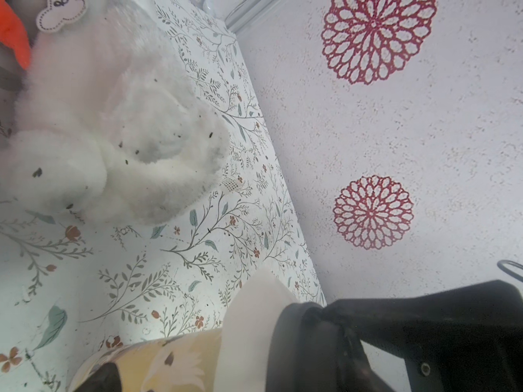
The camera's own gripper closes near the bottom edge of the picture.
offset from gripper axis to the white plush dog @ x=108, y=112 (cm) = left 7; up 8
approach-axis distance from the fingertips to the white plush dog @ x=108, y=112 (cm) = 9
